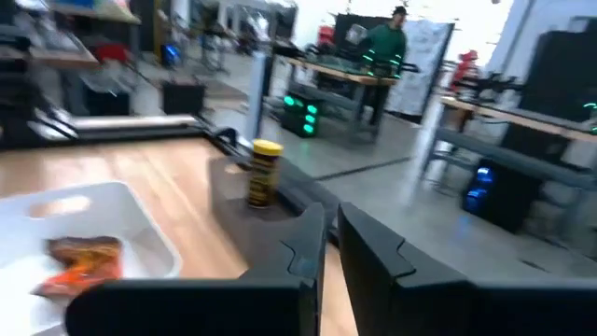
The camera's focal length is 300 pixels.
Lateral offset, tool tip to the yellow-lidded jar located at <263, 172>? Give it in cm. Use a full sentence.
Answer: Measured left/right from the fingertips, the yellow-lidded jar located at <263, 172> sits 7 cm left.
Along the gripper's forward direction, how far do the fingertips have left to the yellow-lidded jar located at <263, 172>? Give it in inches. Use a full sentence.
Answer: The remaining forward travel before the fingers are even with the yellow-lidded jar located at <263, 172> is 15 in.
